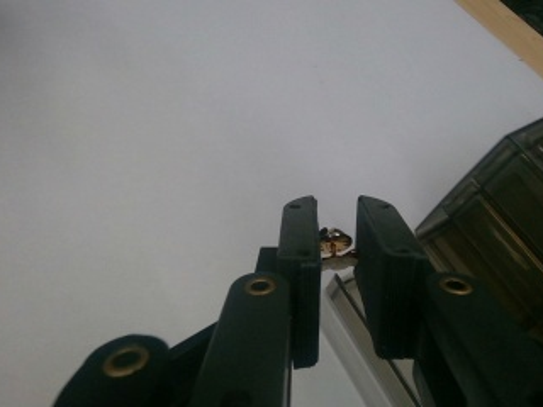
Query: how about the spot at x=542, y=231, is it farther than 12 inches from the camera
Result: No
Query: Is the separation between the spot at x=209, y=229 and the camera under 5 inches?
Result: No
Query: How far is the spot at x=399, y=185 from where the picture was taken in inches? Roughly is fine. Number only.
Result: 10
Query: Is it the spot at x=474, y=306 or the spot at x=423, y=143 that's closer to the camera?
Result: spot at x=474, y=306
Query: Now find how far the spot at x=343, y=380 is from the spot at x=209, y=229. (Unit: inches) Roughly is fine. Number only.
Result: 5
Query: I'd like the distance from the camera to the spot at x=343, y=380. (Unit: inches) Roughly is fine. Number only.
Result: 8
Query: The spot at x=401, y=160 — depth in inches? Roughly is fine. Number only.
Result: 11
Query: What is the direct line distance between the spot at x=542, y=231 and the spot at x=401, y=160 in inches? Roughly is fine. Number only.
Result: 5
